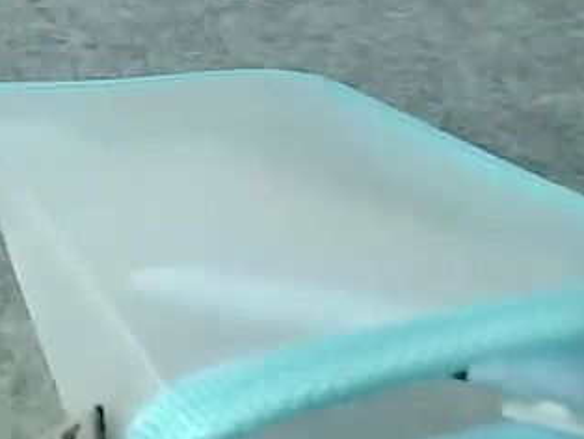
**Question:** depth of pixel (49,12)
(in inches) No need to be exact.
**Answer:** It's about 13 inches away.

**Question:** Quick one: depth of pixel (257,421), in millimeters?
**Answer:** The depth is 106 millimeters.

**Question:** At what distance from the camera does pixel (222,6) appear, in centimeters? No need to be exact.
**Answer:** Somewhere near 34 centimeters.

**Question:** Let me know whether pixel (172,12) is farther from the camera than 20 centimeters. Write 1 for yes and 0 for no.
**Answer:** 1

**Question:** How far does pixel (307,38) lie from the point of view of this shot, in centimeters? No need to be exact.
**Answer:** Estimated at 33 centimeters.

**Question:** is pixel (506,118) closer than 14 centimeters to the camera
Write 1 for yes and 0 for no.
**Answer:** 0

